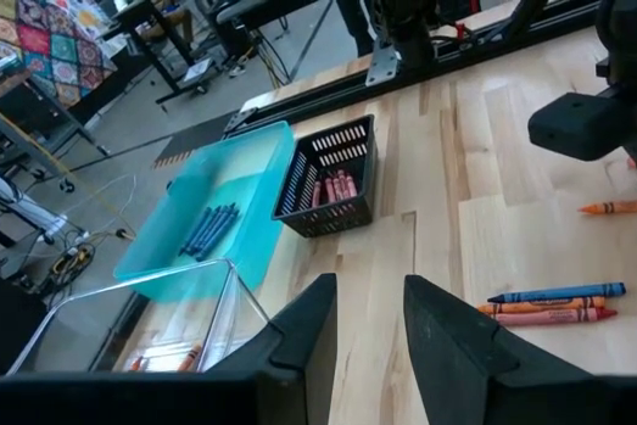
Q: Is more or less of the orange crayon at <585, 302> found on the photo's right half than on its left half? Answer in JSON.
A: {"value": "more"}
Q: If the red crayon at <564, 316> swapped spots with whatever lies at the centre of the frame, would the centre item head left or right? Answer in JSON.
A: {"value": "right"}
Q: Which side of the frame should the arm head for if it wants to avoid the red crayon at <564, 316>: right or left? Answer in JSON.
A: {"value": "left"}
